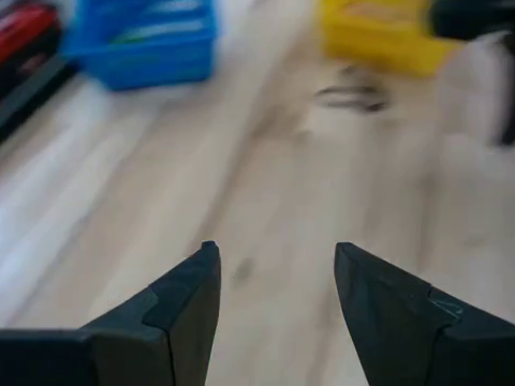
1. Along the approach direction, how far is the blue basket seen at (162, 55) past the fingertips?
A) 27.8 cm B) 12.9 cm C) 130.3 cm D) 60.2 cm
A
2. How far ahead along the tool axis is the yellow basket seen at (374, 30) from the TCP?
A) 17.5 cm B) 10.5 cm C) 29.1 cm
C
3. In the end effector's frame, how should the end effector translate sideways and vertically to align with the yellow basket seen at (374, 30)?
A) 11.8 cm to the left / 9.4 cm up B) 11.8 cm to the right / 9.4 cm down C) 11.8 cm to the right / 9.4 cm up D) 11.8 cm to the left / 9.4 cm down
C
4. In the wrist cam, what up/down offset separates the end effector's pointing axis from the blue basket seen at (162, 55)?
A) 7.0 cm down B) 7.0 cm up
B
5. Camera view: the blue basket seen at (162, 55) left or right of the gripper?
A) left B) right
A
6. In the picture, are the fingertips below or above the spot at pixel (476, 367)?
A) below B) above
B
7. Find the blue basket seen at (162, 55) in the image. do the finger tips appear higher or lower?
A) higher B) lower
B
